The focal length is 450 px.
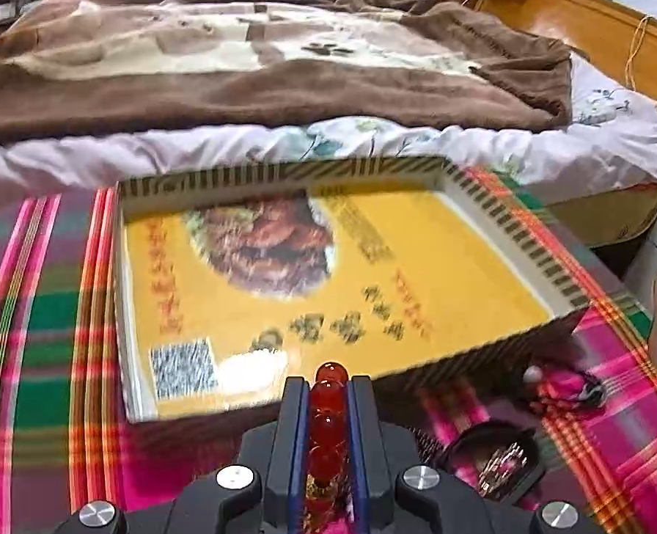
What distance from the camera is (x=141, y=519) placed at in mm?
68

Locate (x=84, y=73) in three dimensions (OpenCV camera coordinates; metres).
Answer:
(-0.456, -0.362, 0.698)

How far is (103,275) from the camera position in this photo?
0.305 metres

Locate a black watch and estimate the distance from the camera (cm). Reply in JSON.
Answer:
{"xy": [496, 458], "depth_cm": 22.9}

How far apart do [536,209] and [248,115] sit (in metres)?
0.431

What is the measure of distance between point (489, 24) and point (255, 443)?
174.3 cm

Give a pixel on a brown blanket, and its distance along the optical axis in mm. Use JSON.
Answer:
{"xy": [226, 67], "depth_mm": 823}

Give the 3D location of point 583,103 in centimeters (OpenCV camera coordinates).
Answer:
(71.7, -46.4, 106.5)

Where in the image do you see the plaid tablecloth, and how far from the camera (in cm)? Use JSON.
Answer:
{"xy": [28, 345], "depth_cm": 24.5}

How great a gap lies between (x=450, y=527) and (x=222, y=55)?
99.9cm

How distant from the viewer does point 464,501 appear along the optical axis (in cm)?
7.1

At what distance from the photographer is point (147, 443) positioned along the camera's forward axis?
7.97 inches

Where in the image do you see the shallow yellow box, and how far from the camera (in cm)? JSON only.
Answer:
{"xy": [515, 233], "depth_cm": 37.8}

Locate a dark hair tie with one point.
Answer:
[570, 389]

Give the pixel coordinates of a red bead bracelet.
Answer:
[325, 422]

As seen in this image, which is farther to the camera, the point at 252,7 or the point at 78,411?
the point at 252,7

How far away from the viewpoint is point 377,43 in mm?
1238

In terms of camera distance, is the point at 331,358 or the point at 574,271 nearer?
the point at 331,358

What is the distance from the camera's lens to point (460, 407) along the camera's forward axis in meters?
0.264

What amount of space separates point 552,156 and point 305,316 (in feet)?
2.347

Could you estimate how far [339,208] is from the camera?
40.5cm

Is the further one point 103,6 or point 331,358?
point 103,6

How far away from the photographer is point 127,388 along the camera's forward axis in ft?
0.696
